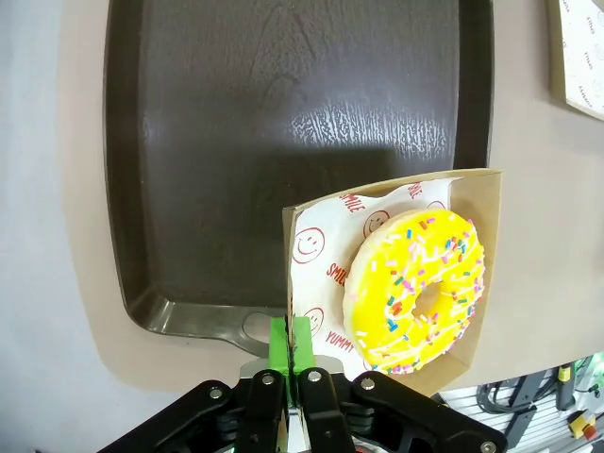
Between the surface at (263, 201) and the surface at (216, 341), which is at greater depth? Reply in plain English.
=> My answer is the surface at (216, 341).
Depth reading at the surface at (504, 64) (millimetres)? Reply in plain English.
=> I'd say 232 millimeters.
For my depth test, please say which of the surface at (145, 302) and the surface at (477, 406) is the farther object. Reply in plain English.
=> That would be the surface at (477, 406).
